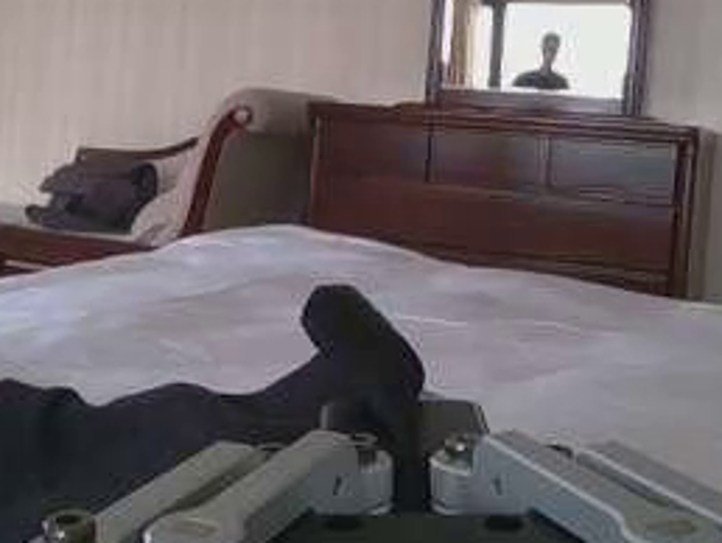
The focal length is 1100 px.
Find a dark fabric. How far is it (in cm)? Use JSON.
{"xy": [96, 194], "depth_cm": 362.4}
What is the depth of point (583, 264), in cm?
305.2
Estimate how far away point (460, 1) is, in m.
3.65
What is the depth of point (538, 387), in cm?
85.8
